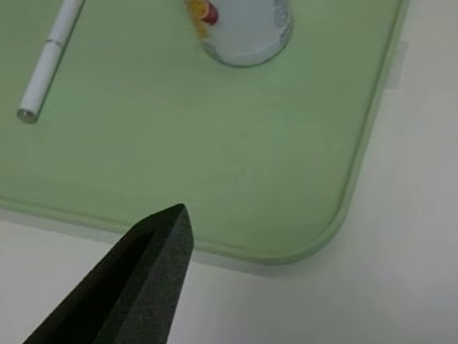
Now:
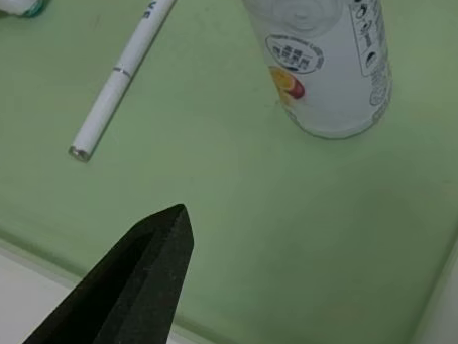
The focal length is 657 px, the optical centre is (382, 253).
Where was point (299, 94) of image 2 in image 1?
[213, 19]
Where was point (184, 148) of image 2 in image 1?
[121, 96]
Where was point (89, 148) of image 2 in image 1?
[35, 108]
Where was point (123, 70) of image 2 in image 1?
[55, 41]
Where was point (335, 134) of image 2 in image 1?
[251, 60]
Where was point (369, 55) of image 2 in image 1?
out of view
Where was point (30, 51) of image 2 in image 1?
out of view
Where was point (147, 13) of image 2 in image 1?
out of view
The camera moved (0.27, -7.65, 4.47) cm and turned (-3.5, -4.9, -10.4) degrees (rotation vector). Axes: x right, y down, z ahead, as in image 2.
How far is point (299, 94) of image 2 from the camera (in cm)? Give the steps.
Match in image 1: (213, 19)
Lens distortion: small
With the camera's turn undone = (213, 19) rotated by (3.5, 4.9, 10.4) degrees = (317, -45)
Disparity in y = -45 − 94 = -139 px
Pixels from centre = -45 − 253 = -298 px
Depth = (focal length × move down − pixels from centre × move ahead) / disparity = (657 × (-7.65) − (-298) × 4.47) / (-139) = (-5026.05 − (-1332.06)) / (-139) = -3693.99 / (-139) = 26.6 cm
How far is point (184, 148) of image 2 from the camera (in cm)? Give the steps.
Match in image 1: (121, 96)
Lens distortion: small
With the camera's turn undone = (121, 96) rotated by (3.5, 4.9, 10.4) degrees = (215, 19)
Disparity in y = 19 − 148 = -129 px
Pixels from centre = 19 − 253 = -234 px
Depth = (focal length × move down − pixels from centre × move ahead) / disparity = (657 × (-7.65) − (-234) × 4.47) / (-129) = (-5026.05 − (-1045.98)) / (-129) = -3980.07 / (-129) = 30.9 cm
